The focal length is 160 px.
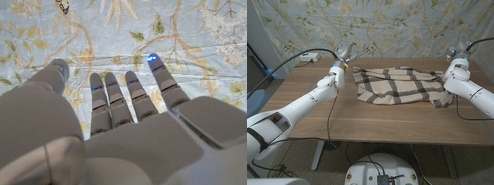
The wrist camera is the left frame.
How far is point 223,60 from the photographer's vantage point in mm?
401

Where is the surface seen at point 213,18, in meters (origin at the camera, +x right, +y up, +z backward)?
(0.196, 0.152, -0.373)

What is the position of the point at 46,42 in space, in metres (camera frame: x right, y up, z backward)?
(-0.201, 0.120, -0.395)

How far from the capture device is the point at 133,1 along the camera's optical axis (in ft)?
1.19

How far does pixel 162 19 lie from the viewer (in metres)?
0.37

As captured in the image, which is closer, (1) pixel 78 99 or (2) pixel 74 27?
(2) pixel 74 27

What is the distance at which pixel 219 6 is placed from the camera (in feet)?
1.20

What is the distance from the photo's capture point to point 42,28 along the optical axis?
1.260 feet

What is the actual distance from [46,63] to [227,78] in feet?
1.51

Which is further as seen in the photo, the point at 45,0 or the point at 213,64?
the point at 213,64

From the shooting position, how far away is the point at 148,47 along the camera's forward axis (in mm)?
394

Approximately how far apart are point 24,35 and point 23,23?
28 mm

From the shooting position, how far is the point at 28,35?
15.35 inches

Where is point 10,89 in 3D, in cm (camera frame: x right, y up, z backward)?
(-33.5, 0.8, -44.2)

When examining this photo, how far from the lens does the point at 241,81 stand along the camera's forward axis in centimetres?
41.8

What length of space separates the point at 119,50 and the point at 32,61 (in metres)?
0.24

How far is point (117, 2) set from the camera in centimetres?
36.4

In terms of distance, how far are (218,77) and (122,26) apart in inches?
10.24

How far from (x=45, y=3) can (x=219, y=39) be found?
1.362 ft

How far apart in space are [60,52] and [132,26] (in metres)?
0.19
